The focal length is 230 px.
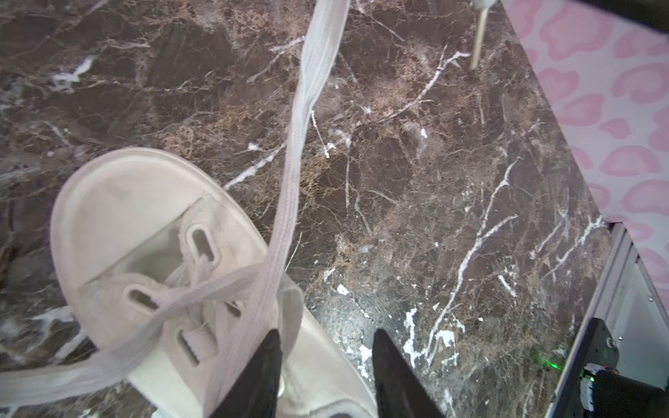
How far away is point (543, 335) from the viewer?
31.3 centimetres

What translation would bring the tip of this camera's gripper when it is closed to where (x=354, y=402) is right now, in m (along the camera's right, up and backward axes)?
(0.016, -0.042, -0.025)

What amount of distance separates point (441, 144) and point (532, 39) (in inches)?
13.39

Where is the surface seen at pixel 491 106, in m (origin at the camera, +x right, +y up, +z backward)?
(0.235, 0.135, -0.331)

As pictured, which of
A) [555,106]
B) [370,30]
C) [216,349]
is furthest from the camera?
[555,106]

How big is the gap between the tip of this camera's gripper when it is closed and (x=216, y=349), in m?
0.054

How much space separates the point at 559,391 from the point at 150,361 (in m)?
0.471

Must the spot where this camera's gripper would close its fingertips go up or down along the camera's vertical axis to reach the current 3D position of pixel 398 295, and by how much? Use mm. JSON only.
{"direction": "down", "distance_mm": 30}

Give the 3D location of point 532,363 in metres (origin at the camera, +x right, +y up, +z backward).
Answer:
(0.263, -0.185, -0.297)

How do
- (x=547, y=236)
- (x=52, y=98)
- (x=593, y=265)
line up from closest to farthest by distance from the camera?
1. (x=52, y=98)
2. (x=547, y=236)
3. (x=593, y=265)

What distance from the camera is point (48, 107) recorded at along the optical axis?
14.7 cm

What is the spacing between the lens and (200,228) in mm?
126

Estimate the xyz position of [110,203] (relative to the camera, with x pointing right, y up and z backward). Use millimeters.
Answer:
(-104, 2, -113)

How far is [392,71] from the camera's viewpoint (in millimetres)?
265

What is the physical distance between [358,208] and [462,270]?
0.149 m

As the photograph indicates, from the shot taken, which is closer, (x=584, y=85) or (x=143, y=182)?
(x=143, y=182)

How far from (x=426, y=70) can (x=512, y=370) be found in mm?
354

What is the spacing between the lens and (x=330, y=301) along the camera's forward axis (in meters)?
0.202

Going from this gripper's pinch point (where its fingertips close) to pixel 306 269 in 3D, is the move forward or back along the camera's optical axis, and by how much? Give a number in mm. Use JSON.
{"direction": "forward", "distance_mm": 104}

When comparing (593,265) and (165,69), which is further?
(593,265)

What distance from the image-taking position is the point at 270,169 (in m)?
0.197

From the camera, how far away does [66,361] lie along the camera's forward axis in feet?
0.446

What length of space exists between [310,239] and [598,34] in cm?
54.6

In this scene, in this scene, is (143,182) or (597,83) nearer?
(143,182)

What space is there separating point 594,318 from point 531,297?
0.161m

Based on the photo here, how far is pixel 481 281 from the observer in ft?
0.915

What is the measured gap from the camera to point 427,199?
0.858ft
